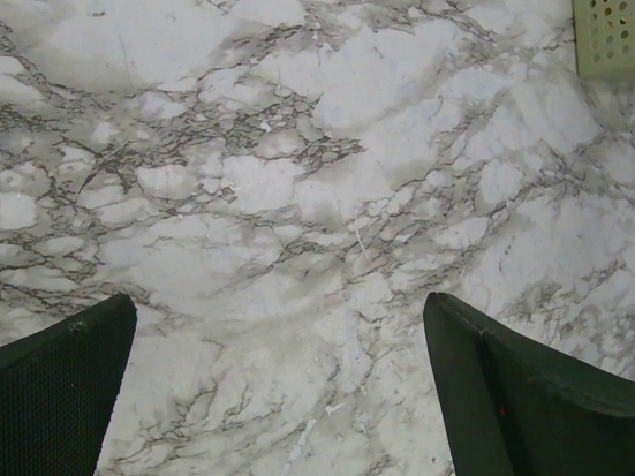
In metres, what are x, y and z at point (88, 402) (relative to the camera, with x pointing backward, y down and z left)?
(-0.113, 0.038, 0.053)

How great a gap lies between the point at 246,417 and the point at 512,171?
0.36 m

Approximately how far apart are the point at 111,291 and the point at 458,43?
377mm

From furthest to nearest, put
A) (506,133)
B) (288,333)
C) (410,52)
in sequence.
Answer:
(506,133)
(410,52)
(288,333)

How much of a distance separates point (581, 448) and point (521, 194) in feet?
1.62

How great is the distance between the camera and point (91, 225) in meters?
0.30

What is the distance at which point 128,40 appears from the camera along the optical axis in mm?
309

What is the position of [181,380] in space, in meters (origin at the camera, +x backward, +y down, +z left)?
(-0.327, 0.095, 0.090)

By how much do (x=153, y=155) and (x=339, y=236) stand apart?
0.15m

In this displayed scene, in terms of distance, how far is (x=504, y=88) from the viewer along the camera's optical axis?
1.673 feet

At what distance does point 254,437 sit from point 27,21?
303 mm

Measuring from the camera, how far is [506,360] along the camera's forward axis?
0.09m

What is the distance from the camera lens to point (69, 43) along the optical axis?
29.0cm

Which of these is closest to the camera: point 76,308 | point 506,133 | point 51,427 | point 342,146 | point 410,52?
point 51,427

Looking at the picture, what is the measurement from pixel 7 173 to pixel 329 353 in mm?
252

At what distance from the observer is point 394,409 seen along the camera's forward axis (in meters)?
0.43

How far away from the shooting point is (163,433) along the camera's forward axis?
0.32m

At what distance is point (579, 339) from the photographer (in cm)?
58.5

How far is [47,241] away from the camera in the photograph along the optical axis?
0.28 metres

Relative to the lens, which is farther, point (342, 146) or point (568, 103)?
point (568, 103)

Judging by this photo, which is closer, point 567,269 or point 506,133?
point 506,133

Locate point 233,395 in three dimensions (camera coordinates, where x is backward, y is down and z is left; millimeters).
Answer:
(-347, 111, 59)
